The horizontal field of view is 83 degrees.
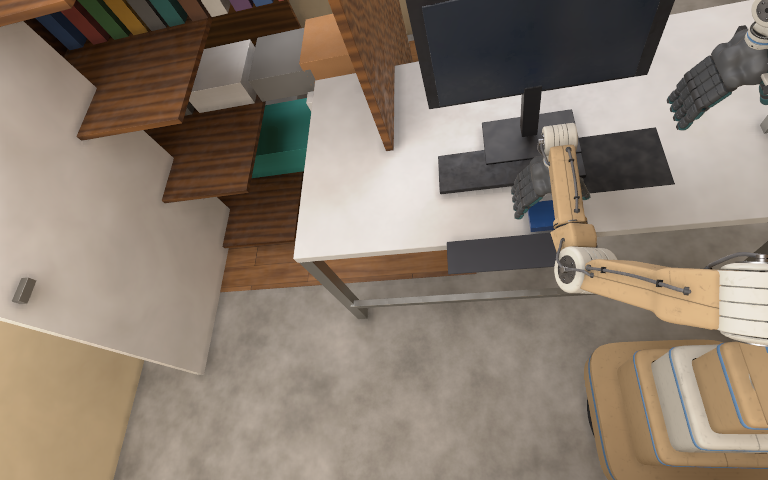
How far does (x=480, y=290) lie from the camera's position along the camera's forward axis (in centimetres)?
207.5

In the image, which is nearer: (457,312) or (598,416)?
(598,416)

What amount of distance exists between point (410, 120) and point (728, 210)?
1042mm

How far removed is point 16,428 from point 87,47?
1608 millimetres

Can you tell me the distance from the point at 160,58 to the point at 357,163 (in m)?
0.91

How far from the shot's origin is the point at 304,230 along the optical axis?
1.55m

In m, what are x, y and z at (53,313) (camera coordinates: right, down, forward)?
(-1.137, 0.253, 1.492)

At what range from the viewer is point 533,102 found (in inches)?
51.77

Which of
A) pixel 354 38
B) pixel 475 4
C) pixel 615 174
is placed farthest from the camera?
pixel 615 174

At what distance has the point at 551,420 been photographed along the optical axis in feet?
5.79

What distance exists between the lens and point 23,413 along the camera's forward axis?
5.692ft

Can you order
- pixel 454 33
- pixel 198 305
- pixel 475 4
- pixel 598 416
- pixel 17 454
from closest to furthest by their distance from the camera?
pixel 475 4 → pixel 454 33 → pixel 598 416 → pixel 17 454 → pixel 198 305

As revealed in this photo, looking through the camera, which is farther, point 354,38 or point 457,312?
point 457,312

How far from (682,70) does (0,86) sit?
7.348 ft

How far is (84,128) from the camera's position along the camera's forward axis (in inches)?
64.96

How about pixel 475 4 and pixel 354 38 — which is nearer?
pixel 475 4

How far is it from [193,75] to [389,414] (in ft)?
5.29

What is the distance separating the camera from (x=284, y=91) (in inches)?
83.32

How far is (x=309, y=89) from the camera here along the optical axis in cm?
210.2

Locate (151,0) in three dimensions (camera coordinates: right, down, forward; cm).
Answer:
(-91.8, -94.6, 171.3)

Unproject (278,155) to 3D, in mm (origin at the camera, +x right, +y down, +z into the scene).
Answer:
(-598, -479, 2457)

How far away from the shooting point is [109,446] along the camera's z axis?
82.68 inches

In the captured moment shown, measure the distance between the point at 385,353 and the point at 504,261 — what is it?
963mm
